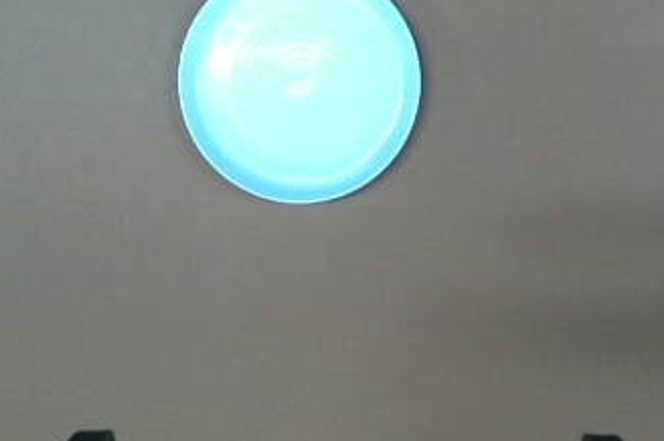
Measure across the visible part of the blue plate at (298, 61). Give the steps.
True size ≈ 18.5 cm
Edge pixels: (179, 81), (420, 81)
Apparent size = 420 − 179 = 241 px
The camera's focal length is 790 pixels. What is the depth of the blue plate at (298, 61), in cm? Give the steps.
Depth = focal length × true size / apparent size = 790 × 18.5 / 241 = 60.6 cm
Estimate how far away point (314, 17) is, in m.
0.61
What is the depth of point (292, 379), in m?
0.64
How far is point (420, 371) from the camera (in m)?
0.64
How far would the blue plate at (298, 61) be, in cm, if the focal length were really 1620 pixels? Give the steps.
Depth = focal length × true size / apparent size = 1620 × 18.5 / 241 = 124.4 cm
